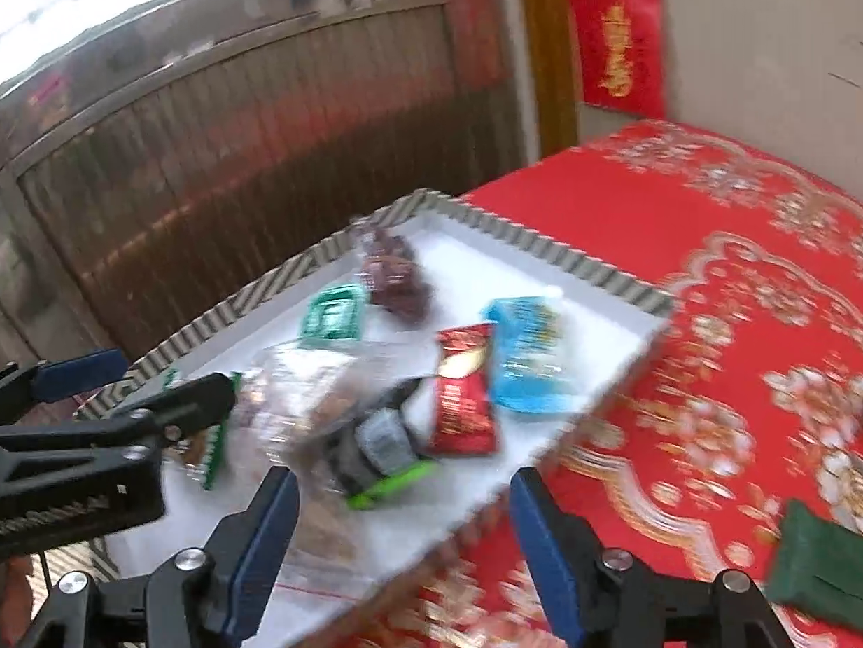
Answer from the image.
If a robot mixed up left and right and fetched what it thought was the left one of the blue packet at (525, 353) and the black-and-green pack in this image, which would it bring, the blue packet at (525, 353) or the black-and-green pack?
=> The blue packet.
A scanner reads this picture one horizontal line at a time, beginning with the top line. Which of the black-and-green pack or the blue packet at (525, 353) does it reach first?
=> The blue packet.
